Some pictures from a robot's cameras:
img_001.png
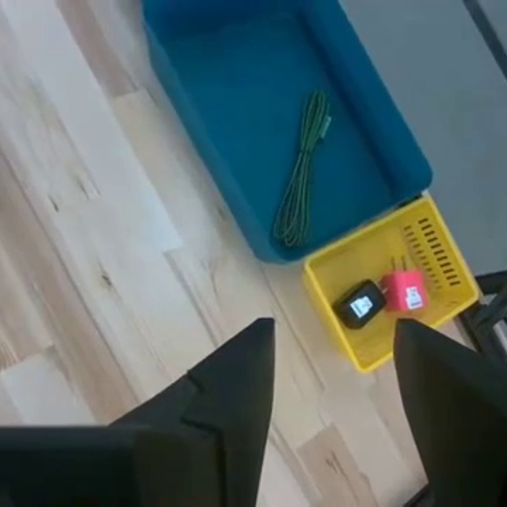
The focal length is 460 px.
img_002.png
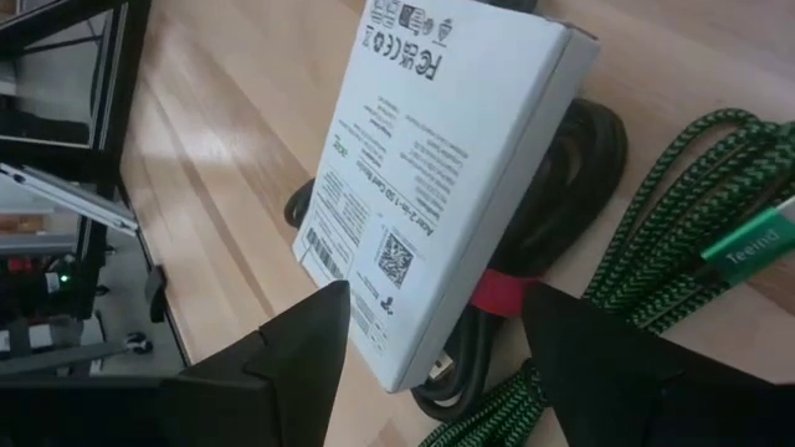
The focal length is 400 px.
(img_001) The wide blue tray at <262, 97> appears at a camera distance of 18.5 inches.
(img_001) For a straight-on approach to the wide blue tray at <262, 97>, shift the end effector 1.8 inches left and 1.7 inches up.
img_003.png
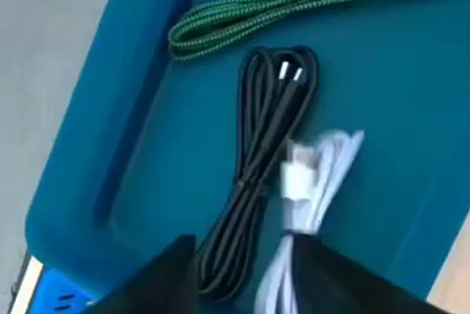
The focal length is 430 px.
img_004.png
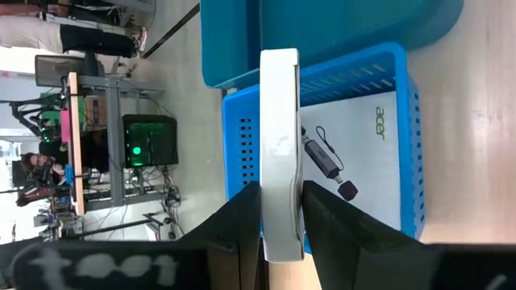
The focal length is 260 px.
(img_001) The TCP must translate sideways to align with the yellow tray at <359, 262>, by 2.2 inches right.
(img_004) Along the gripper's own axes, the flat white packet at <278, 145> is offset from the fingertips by 0.1 inches left, 0.9 inches up and 0.2 inches back.
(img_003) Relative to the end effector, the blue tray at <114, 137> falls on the left.
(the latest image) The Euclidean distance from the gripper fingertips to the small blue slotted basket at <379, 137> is 3.2 inches.
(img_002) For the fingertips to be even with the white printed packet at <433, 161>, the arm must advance 0.6 inches.
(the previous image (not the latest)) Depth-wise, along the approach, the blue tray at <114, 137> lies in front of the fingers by 6.0 inches.
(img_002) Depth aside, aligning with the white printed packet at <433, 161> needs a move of 0.1 inches left and 1.3 inches up.
